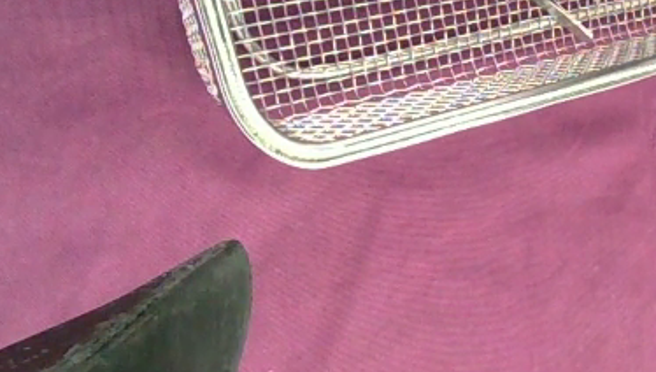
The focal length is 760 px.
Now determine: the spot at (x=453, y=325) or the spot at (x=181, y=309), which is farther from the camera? spot at (x=453, y=325)
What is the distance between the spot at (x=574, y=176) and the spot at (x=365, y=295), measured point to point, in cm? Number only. 10.7
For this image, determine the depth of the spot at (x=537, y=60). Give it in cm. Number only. 30.2
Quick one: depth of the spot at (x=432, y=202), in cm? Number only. 30.1
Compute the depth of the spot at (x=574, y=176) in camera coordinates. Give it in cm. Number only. 32.2
